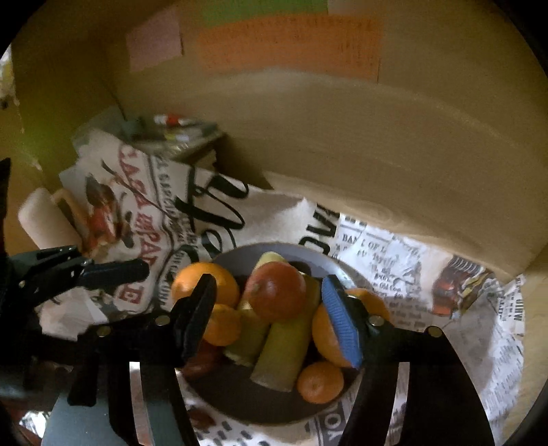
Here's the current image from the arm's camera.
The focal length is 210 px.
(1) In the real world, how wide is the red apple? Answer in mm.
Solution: 47 mm.
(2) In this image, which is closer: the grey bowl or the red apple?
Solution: The red apple.
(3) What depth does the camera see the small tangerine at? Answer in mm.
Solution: 125 mm.
